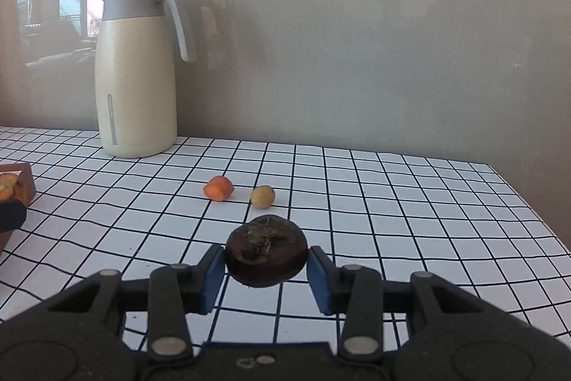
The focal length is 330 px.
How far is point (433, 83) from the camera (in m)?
0.505
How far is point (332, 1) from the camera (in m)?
0.473
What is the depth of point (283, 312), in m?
0.241
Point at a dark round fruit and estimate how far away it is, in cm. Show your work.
Pixel: (265, 250)
Endpoints: (251, 220), (280, 282)
Apparent size = √((280 − 251)² + (282 − 220)²) = 68 px
True size ≈ 3.1 cm
Depth = focal length × true size ÷ apparent size = 330 × 3.1 ÷ 68 = 15.0 cm
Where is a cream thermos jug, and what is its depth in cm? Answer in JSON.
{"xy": [134, 67], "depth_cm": 42.4}
